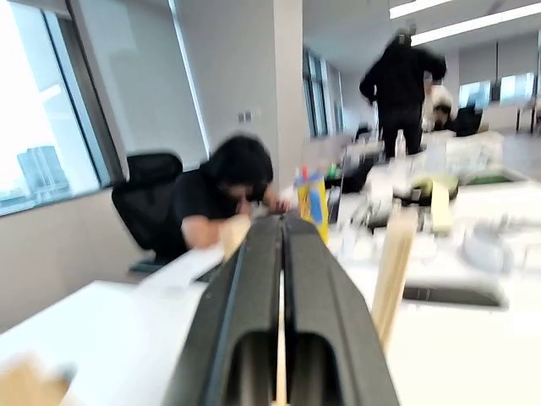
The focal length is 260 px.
farther object (the point at (x=266, y=287) | the point at (x=413, y=205)): The point at (x=413, y=205).
camera depth of the point at (x=450, y=223): 75.7 cm.
less depth (the point at (x=472, y=161) vs the point at (x=524, y=353)): The point at (x=524, y=353).
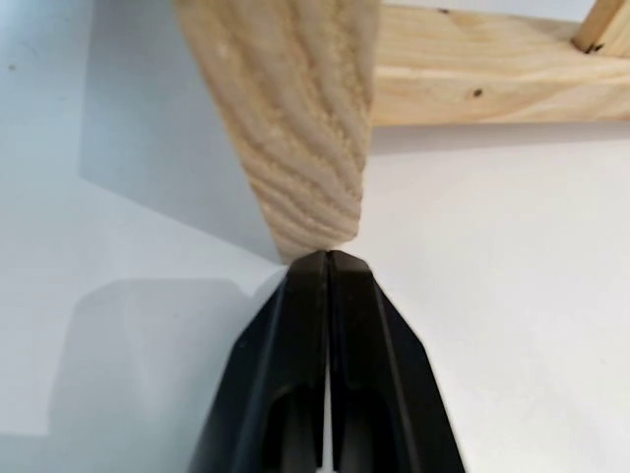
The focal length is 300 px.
farther object (the point at (x=296, y=190) | the point at (x=471, y=324)): The point at (x=471, y=324).
camera depth of the point at (x=349, y=164): 6.7 cm.
less depth (the point at (x=80, y=291) vs the point at (x=296, y=46)): The point at (x=296, y=46).
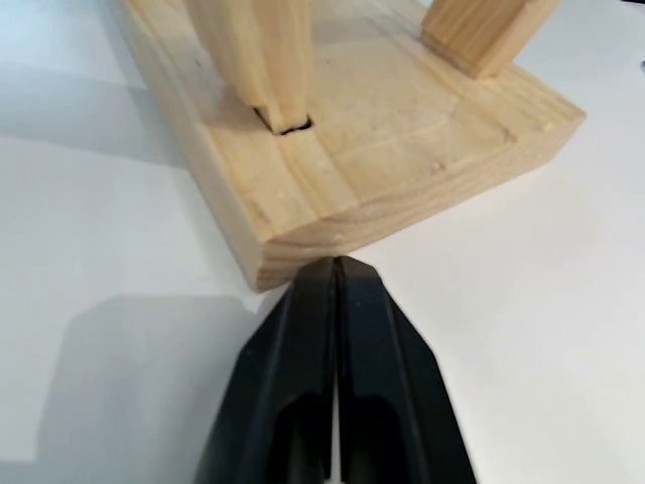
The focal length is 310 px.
farther object (the point at (x=113, y=445) | the point at (x=537, y=136)): The point at (x=537, y=136).
camera depth of the point at (x=196, y=297): 8.6 cm.
